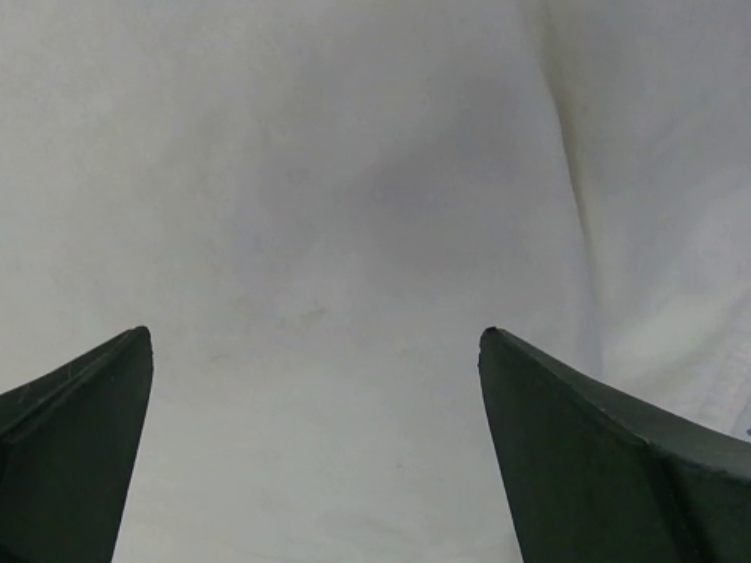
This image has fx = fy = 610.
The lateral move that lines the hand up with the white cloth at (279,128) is 1.3 cm left.
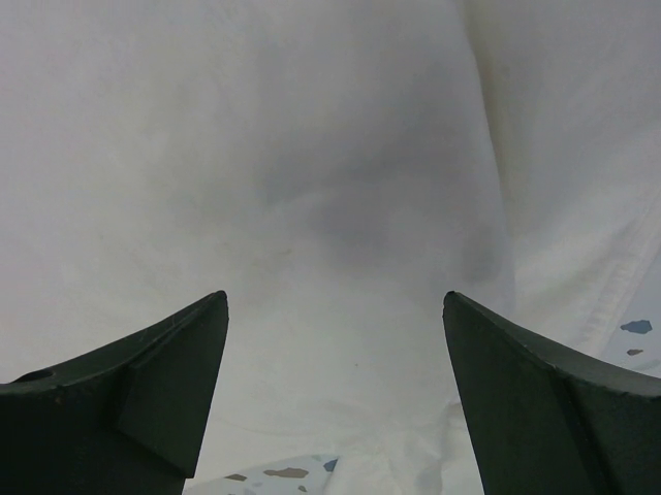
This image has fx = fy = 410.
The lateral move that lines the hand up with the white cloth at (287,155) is 2.0 cm left.
